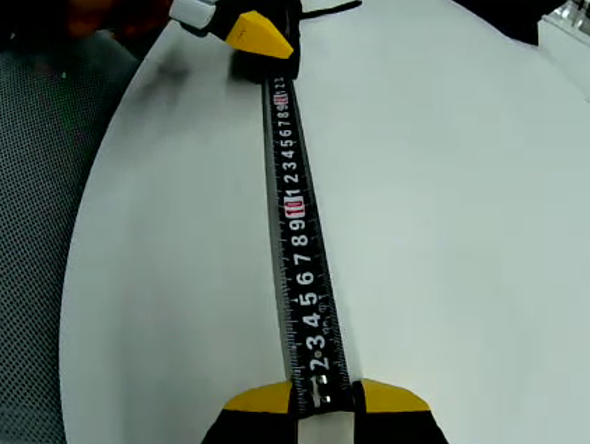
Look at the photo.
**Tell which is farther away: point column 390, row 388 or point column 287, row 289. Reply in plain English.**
That's point column 287, row 289.

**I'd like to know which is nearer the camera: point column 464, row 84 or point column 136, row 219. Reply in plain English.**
Point column 136, row 219 is nearer.

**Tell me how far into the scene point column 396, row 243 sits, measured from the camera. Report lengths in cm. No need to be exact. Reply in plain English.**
Estimated at 15 cm.

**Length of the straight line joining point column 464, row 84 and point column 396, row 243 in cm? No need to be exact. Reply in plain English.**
That's roughly 17 cm.

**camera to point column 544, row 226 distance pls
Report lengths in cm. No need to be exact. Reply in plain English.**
Estimated at 14 cm.

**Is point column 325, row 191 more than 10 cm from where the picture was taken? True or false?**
true

